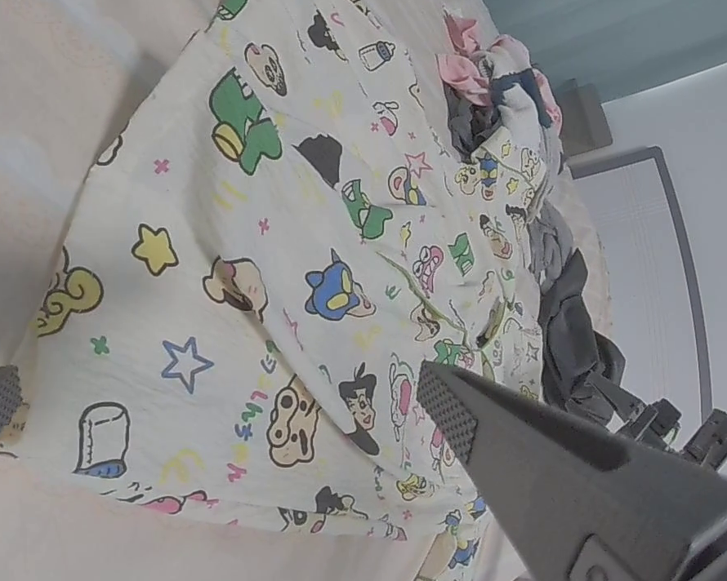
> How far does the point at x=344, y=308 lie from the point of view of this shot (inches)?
~10.3in
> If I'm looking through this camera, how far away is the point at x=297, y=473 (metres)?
~0.226m
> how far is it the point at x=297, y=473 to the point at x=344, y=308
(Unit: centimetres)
~9.6cm
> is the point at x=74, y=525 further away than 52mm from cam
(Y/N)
Y
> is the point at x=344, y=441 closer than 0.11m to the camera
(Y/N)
N
